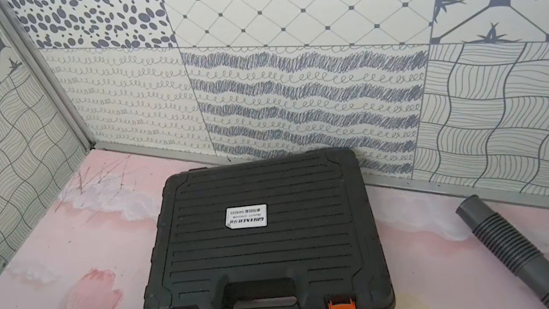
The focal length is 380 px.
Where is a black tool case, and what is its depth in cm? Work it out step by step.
Location: (296, 266)
Endpoints: (153, 248), (376, 233)
Size in pixels = sqrt((376 - 153)^2 + (248 - 233)^2) = 224 px
Real size: about 35.8 cm
Distance = focal length * real size / size in pixels = 380 * 35.8 / 224 = 60.7 cm
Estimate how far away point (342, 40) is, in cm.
57.2
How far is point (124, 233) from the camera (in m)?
0.791
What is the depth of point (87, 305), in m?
0.699
